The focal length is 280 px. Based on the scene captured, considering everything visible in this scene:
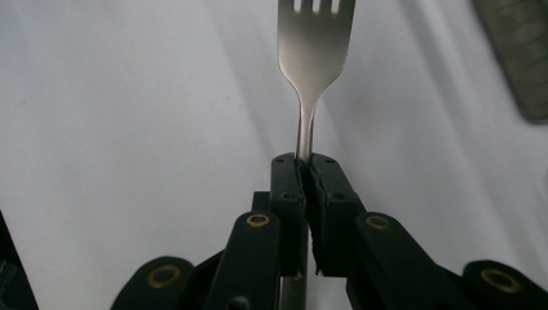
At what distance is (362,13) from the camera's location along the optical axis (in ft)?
0.466

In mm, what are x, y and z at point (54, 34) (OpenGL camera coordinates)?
(-114, 63, -145)

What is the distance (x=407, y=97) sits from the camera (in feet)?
0.460

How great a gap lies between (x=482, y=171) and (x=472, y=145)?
0.014 m

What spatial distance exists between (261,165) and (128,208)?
70 mm

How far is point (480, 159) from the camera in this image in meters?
0.139

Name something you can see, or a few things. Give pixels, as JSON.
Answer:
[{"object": "fork", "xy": [314, 57]}]

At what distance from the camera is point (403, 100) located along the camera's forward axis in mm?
140

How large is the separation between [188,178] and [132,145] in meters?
0.033

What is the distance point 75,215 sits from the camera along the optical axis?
0.463ft

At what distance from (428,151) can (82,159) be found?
175mm

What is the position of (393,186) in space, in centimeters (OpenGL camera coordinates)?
(5.9, -1.6, -13.9)

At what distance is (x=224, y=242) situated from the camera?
13.9cm

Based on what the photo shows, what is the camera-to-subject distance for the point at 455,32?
0.462 feet

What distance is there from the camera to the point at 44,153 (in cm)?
14.3
